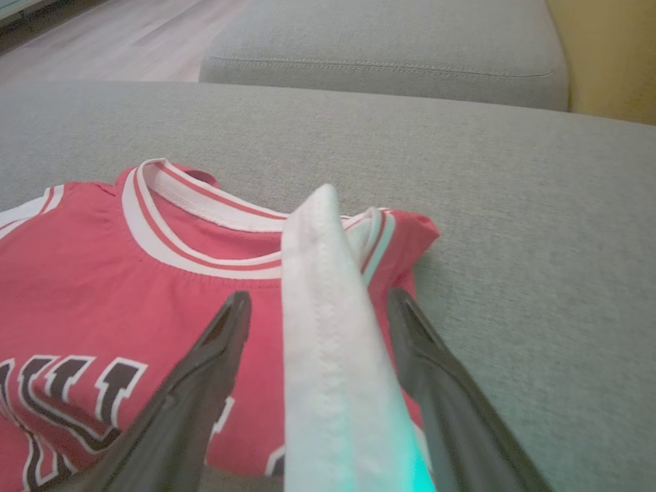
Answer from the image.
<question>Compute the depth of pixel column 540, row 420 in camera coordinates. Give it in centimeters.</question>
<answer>13.1 centimeters from the camera.</answer>
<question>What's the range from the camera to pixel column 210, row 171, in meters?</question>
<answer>Around 0.244 meters.</answer>
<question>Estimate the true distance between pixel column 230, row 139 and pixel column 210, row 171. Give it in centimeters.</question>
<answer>4.7 centimeters</answer>
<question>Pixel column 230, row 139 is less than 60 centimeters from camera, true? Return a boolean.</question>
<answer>true</answer>
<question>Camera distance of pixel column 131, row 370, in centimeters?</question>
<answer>Estimated at 11.1 centimeters.</answer>
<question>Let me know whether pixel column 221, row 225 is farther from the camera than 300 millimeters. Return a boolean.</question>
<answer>false</answer>
